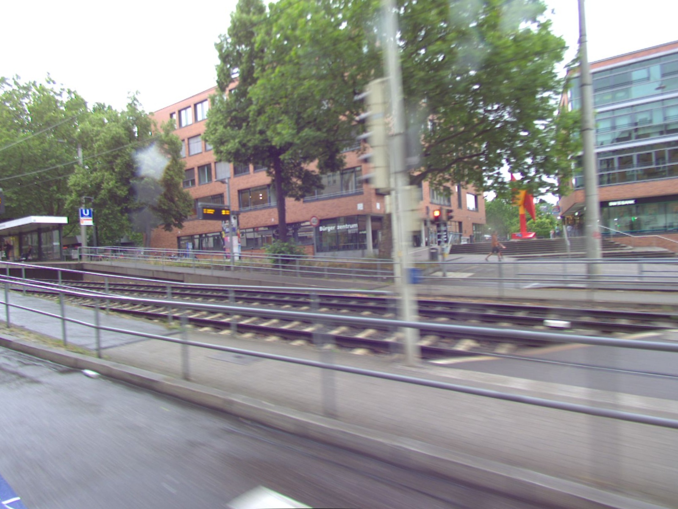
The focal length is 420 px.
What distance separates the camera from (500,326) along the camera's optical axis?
339 inches

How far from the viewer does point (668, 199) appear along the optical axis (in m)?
35.4

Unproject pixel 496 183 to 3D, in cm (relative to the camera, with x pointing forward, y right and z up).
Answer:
(2215, 802, 351)

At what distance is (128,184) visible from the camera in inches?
1243

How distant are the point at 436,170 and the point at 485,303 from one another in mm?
11863

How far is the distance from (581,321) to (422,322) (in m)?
2.91

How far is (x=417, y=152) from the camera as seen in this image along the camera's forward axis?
5202 mm

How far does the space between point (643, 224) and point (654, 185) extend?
142 inches

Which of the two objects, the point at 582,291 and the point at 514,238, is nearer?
the point at 582,291

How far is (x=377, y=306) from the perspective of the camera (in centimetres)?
1212

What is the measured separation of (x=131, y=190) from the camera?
3146 centimetres

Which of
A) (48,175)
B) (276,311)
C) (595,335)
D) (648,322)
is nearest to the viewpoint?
(595,335)

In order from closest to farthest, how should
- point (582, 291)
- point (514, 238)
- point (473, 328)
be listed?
point (473, 328)
point (582, 291)
point (514, 238)

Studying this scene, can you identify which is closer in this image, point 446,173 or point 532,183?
point 532,183

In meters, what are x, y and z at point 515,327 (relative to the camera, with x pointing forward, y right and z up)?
(8.44, 3.41, -1.37)

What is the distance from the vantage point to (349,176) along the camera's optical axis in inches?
1431

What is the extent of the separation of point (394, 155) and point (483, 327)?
14.8ft

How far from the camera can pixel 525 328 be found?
833 centimetres

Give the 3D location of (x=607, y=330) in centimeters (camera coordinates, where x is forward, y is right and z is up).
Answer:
(804, 488, -134)

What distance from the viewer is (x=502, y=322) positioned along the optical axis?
896 centimetres

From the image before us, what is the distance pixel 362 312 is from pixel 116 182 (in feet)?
87.5

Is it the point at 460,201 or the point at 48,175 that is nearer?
the point at 48,175

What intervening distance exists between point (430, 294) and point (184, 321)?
699cm
